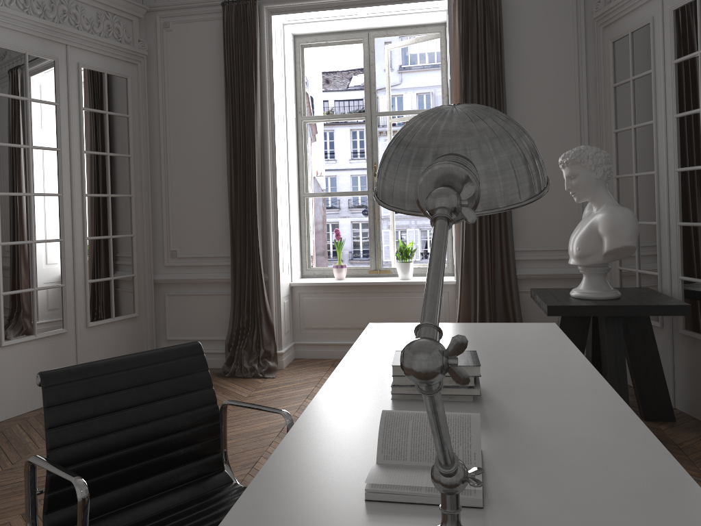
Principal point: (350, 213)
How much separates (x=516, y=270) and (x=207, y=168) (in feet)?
8.97

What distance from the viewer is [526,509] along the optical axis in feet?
3.67

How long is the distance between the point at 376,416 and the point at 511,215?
341 centimetres

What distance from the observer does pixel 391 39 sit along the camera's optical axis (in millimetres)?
8540

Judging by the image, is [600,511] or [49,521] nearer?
[600,511]

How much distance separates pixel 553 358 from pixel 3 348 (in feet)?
11.7

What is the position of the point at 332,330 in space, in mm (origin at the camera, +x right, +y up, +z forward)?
(-163, -1049, 5445)

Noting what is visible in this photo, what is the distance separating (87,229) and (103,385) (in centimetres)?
335

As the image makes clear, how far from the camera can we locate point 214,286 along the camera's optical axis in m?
5.26

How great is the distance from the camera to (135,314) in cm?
507

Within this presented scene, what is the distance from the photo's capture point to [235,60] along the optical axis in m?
5.10

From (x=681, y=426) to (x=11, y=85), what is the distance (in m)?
4.78

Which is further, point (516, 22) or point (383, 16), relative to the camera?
point (383, 16)

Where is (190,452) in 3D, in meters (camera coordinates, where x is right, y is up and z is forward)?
(-0.47, -0.70, 1.78)

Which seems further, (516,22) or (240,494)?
(516,22)

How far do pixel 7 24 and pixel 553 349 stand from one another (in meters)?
4.00

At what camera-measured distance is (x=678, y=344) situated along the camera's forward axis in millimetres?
3785

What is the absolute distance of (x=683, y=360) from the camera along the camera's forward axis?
374 cm

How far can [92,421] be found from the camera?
1.59 meters

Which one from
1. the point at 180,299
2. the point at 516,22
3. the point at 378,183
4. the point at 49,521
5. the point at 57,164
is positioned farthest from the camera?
the point at 180,299

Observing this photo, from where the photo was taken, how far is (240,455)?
3301 mm

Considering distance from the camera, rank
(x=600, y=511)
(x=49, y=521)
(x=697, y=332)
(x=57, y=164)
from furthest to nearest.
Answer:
(x=57, y=164)
(x=697, y=332)
(x=49, y=521)
(x=600, y=511)

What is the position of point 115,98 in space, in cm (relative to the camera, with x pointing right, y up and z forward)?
(-193, 94, 495)
